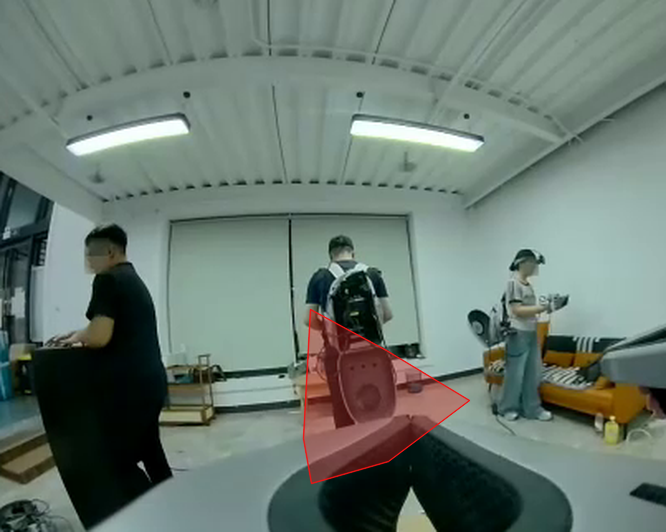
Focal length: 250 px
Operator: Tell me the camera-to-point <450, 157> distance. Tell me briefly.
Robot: The camera is 295cm from point <450, 157>.
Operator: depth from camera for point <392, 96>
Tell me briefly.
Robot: It's 207cm away.
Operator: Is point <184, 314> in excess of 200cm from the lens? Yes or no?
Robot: Yes.
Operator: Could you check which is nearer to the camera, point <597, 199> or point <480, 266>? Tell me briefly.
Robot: The closer one is point <597, 199>.
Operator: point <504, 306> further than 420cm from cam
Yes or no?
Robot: No.
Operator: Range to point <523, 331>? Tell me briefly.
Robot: Approximately 164cm.
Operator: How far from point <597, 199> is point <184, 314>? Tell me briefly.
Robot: About 533cm.
